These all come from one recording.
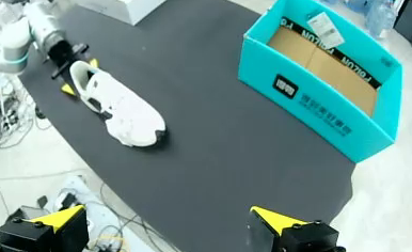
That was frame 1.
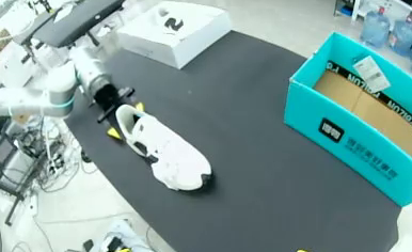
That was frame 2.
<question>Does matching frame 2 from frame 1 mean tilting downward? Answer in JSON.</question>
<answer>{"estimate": "no"}</answer>
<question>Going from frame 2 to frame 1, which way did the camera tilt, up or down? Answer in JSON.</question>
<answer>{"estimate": "down"}</answer>
